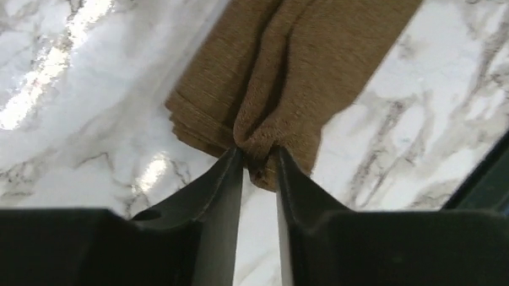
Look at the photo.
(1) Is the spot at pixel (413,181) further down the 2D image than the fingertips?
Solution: yes
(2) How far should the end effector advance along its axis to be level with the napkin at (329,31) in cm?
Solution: 6
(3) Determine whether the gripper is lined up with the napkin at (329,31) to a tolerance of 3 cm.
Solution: no
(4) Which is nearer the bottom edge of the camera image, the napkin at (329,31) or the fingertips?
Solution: the fingertips
